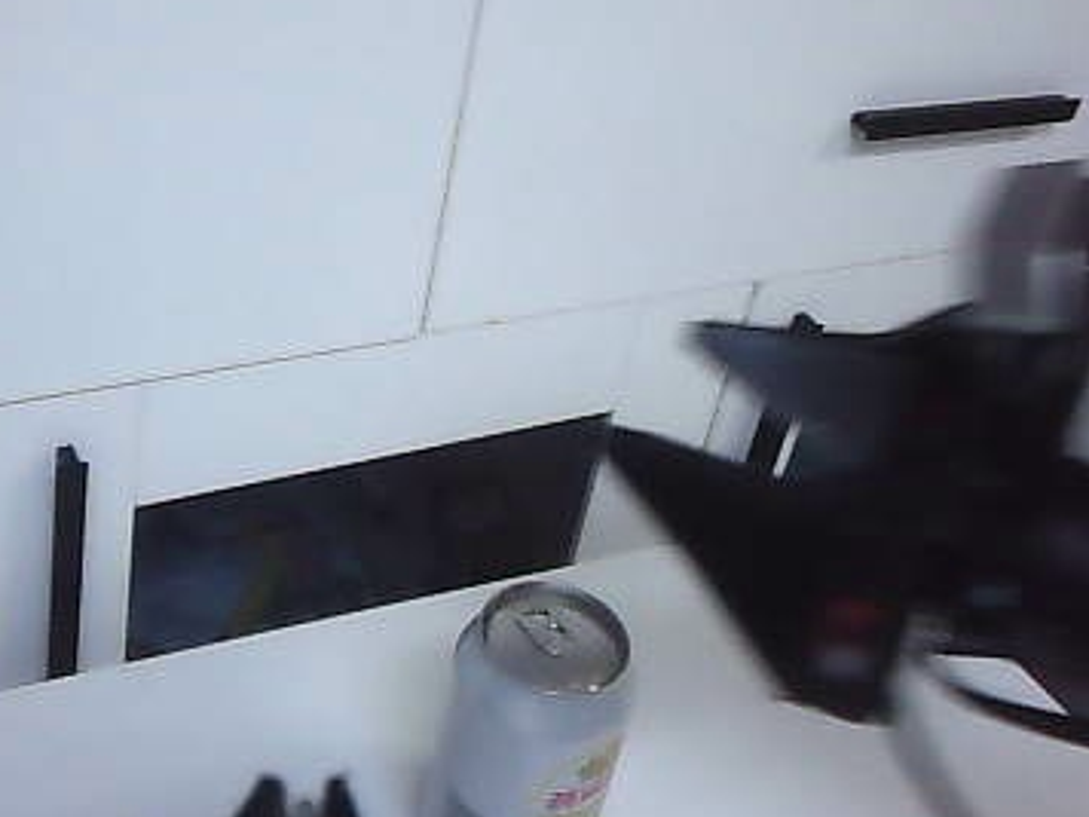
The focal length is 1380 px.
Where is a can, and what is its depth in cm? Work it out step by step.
Pixel: (515, 787)
Endpoints: (446, 729), (613, 768)
Size in pixels = √((613 − 446)² + (768 − 729)²) = 171 px
True size ≈ 5.9 cm
Depth = focal length × true size ÷ size in pixels = 1380 × 5.9 ÷ 171 = 47.6 cm
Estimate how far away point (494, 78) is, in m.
0.58
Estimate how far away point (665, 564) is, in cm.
70.5
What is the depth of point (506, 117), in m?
0.59
